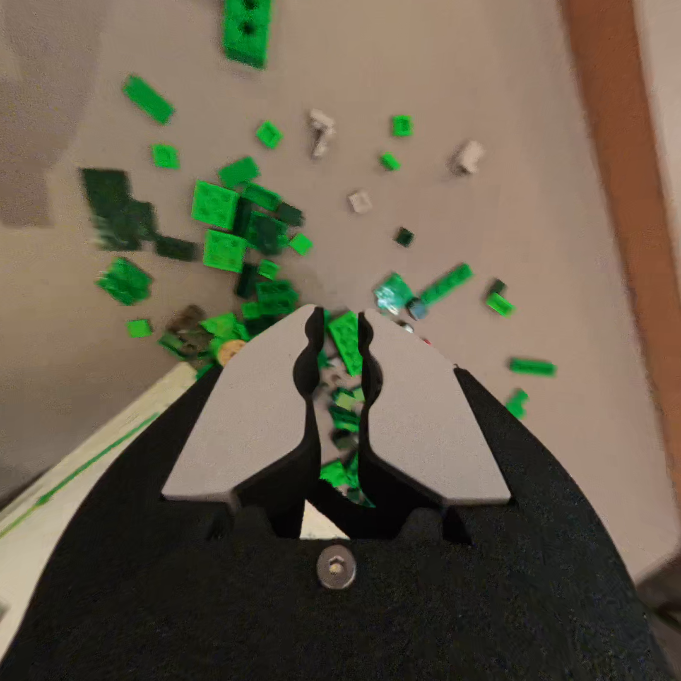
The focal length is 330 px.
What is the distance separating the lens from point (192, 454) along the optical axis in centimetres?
7.0

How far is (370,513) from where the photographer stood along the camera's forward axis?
210mm

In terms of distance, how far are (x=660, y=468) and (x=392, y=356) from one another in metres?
0.327

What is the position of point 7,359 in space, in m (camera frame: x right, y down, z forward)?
(-0.150, 0.009, 0.151)

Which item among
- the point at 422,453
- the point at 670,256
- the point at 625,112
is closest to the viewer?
the point at 422,453

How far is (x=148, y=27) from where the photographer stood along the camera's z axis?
126 millimetres

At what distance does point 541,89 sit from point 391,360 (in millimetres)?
172

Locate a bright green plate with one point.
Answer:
[344,341]

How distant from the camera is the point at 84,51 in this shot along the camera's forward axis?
4.89 inches

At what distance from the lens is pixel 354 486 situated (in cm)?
21.2

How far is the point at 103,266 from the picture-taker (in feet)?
0.485

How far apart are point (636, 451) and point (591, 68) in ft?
0.890

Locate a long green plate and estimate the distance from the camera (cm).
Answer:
[248, 3], 12.7 cm

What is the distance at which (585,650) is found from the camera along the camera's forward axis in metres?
0.042

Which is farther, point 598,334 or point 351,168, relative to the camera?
point 598,334

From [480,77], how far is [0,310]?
24.3 centimetres

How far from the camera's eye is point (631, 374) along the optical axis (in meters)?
0.241

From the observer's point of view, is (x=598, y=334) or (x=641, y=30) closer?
(x=641, y=30)

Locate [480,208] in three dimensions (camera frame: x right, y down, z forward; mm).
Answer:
(76, -71, 179)
